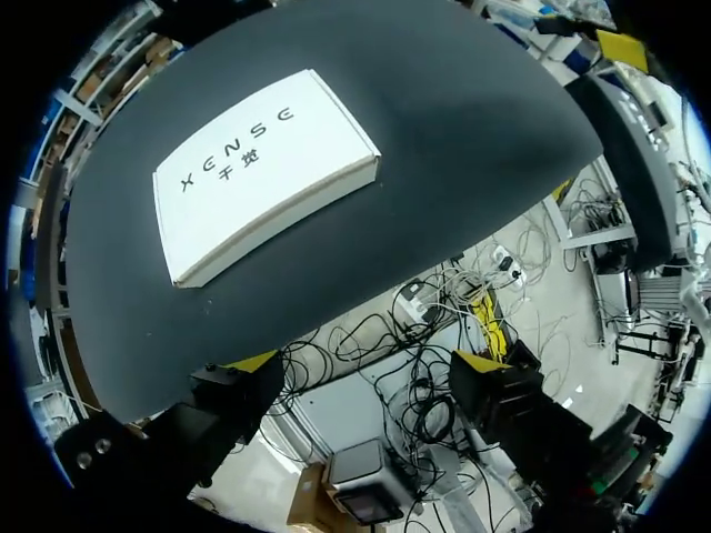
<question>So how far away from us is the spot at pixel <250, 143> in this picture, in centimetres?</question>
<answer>15.4 centimetres</answer>
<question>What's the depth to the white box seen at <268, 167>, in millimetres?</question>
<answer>153 millimetres</answer>
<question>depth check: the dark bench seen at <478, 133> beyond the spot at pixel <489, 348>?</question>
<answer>No</answer>
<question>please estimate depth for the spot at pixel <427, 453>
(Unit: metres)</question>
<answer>0.748 metres</answer>
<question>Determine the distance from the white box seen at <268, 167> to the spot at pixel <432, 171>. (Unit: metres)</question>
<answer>0.146 metres</answer>
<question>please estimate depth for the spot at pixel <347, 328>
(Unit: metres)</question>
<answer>0.897 metres</answer>
